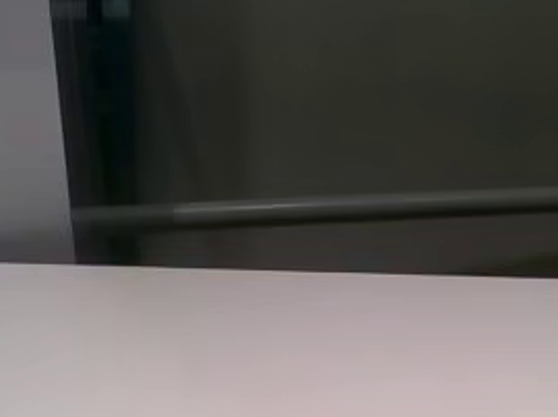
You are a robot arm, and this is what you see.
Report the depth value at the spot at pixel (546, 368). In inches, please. 14.6 in from the camera.
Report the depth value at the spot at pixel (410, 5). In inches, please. 22.9 in from the camera.
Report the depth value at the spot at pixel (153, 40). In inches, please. 22.3 in from the camera.
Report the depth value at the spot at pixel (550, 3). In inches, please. 23.6 in from the camera.
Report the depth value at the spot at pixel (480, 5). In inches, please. 23.2 in from the camera.
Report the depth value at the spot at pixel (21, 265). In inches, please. 18.5 in from the camera.
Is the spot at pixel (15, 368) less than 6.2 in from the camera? no
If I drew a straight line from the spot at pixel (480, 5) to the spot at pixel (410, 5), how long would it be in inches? Around 2.1 in, point to point.
